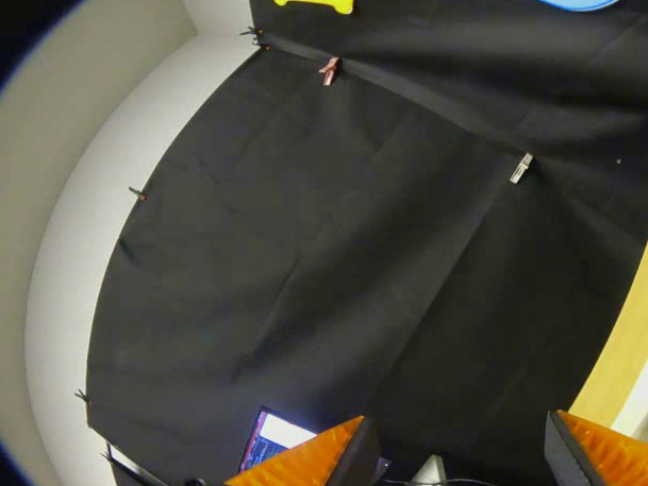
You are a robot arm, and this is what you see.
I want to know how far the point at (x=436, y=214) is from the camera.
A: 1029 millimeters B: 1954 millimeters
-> A: 1029 millimeters
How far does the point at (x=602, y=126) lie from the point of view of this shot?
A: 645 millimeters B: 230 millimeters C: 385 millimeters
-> A: 645 millimeters
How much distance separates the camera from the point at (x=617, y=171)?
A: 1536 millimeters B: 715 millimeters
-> B: 715 millimeters
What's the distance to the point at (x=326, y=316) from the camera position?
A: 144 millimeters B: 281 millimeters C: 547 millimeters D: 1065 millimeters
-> D: 1065 millimeters
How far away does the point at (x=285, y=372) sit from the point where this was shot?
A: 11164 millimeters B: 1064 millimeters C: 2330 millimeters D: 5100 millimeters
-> B: 1064 millimeters
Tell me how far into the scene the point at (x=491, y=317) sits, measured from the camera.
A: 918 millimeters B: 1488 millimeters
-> A: 918 millimeters
